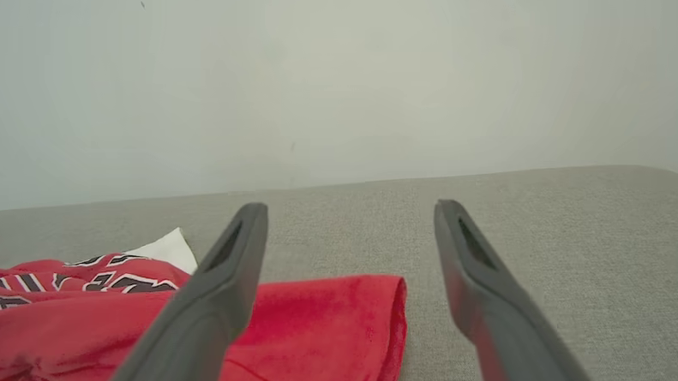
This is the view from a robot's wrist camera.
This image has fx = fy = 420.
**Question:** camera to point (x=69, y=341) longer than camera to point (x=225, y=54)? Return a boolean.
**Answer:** False

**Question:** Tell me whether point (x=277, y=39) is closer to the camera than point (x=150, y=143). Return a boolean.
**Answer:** True

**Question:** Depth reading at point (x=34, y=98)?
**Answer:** 731mm

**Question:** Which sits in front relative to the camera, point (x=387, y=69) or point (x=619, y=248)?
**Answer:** Point (x=619, y=248)

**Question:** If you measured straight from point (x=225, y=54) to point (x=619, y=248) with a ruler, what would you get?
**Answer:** 575mm

